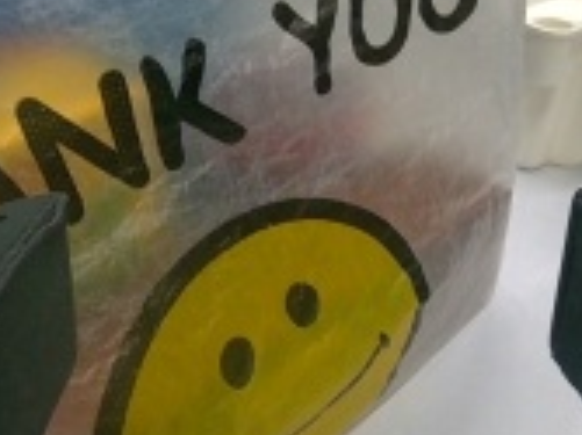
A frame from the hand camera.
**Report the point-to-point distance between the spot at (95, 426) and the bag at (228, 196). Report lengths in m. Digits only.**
0.058

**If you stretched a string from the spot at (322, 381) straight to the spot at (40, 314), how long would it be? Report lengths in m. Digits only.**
0.135

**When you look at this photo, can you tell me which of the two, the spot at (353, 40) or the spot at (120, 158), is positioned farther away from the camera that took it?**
spot at (353, 40)

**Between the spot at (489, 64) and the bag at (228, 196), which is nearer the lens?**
bag at (228, 196)

